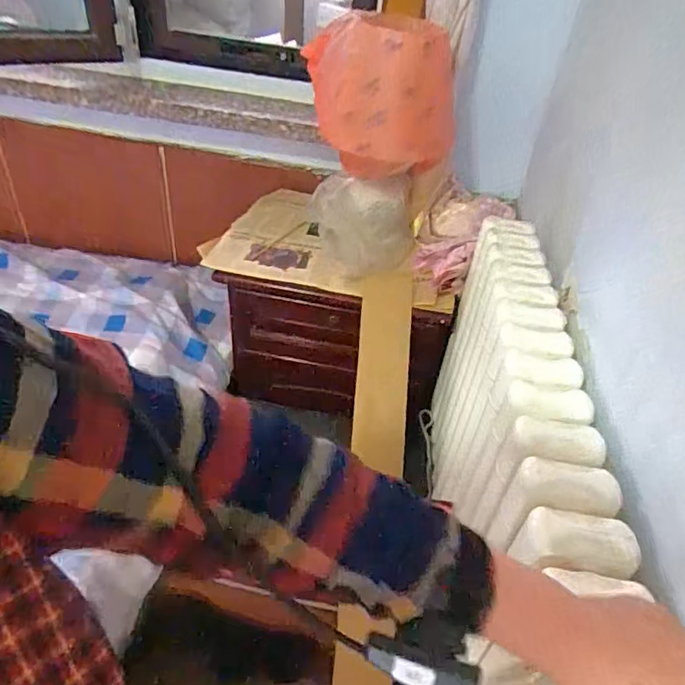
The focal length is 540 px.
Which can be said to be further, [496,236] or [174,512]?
[496,236]

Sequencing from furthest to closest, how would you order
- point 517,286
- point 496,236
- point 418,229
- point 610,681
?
1. point 418,229
2. point 496,236
3. point 517,286
4. point 610,681

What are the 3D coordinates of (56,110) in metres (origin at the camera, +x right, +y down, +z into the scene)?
(-0.647, -0.526, 1.276)

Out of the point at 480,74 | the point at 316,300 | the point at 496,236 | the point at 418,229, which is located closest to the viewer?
the point at 496,236

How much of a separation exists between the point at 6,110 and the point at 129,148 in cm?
33.2

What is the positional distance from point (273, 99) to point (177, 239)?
637mm

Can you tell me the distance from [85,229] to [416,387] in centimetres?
125.6

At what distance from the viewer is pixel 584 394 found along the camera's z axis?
61.5 cm

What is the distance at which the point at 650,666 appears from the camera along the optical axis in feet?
0.950

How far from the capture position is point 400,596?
0.307 metres

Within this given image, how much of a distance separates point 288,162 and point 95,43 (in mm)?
466

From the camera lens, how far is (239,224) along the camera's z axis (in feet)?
4.095

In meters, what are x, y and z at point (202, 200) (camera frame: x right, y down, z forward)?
(-0.429, -0.436, 1.700)

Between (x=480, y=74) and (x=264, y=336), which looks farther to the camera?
(x=480, y=74)

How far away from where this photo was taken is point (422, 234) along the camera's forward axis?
123.5cm

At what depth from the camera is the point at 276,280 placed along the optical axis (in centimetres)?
106.4

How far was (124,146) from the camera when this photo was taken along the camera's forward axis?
1.554 meters

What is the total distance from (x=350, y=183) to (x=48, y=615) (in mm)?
1083

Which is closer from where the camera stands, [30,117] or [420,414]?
[420,414]

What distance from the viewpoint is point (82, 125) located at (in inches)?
52.60

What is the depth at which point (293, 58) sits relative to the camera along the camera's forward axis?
1328 mm

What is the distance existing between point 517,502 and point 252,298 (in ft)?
2.441

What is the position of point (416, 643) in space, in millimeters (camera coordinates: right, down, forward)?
(45, 182, 313)
